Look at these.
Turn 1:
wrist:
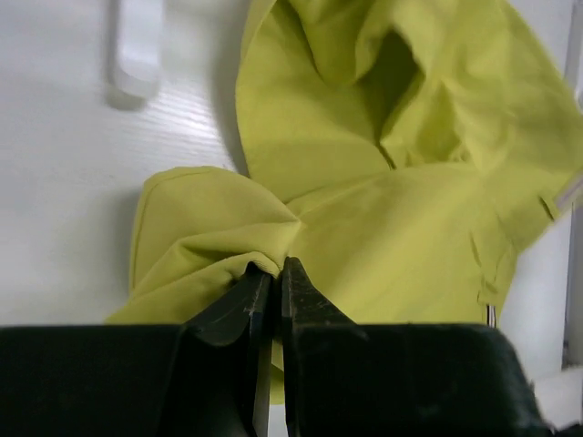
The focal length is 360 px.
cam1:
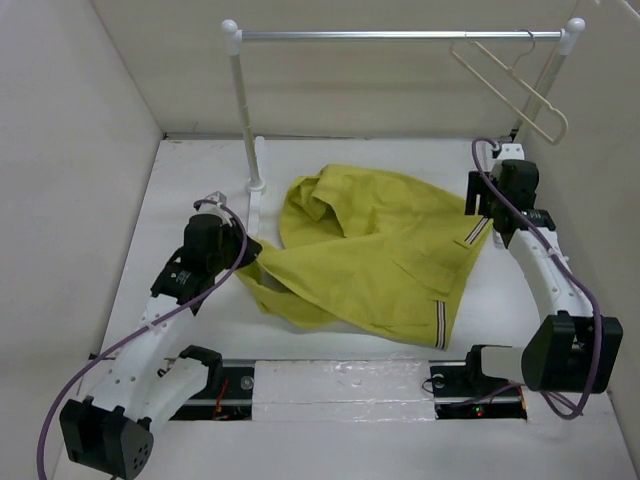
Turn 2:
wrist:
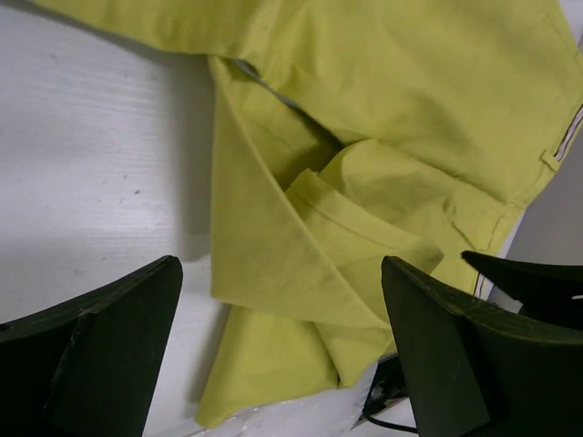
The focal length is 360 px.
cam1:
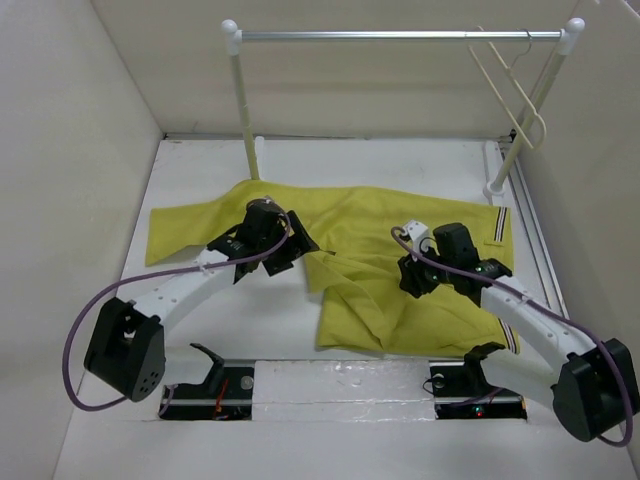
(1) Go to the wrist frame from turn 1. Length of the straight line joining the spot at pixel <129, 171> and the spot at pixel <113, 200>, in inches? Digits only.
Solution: 1.0
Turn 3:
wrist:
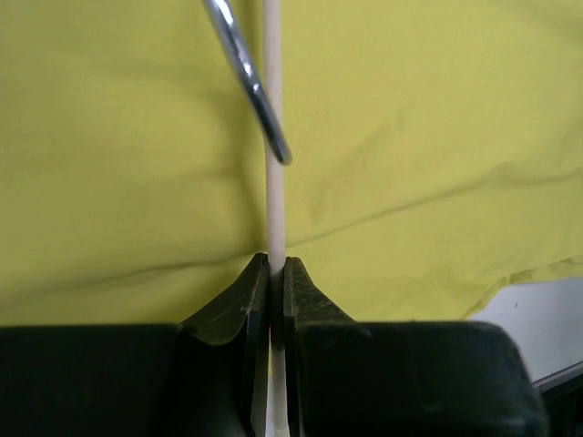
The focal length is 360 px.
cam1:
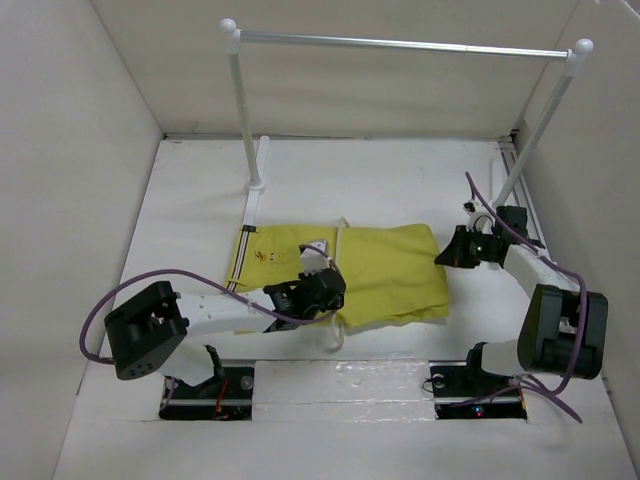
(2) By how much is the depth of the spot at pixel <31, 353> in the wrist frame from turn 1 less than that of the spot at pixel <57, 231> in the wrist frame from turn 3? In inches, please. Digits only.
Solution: 3.9
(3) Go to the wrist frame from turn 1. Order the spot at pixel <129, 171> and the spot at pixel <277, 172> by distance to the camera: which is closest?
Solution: spot at pixel <129, 171>
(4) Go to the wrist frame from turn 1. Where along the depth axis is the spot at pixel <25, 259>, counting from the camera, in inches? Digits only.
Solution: 9.3
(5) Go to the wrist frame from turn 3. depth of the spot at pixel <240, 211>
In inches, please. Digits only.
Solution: 6.2
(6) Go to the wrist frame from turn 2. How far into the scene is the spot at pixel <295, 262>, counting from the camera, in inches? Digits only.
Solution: 7.9
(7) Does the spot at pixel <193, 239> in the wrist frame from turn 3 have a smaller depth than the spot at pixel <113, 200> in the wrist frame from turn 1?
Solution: yep
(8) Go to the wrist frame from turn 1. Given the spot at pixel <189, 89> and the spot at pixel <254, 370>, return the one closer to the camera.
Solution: spot at pixel <254, 370>
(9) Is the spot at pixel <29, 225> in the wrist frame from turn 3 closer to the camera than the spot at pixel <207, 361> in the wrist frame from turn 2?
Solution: yep
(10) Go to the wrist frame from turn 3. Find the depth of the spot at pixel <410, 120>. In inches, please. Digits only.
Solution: 7.2
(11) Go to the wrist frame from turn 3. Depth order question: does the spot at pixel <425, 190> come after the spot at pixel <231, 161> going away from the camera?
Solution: yep
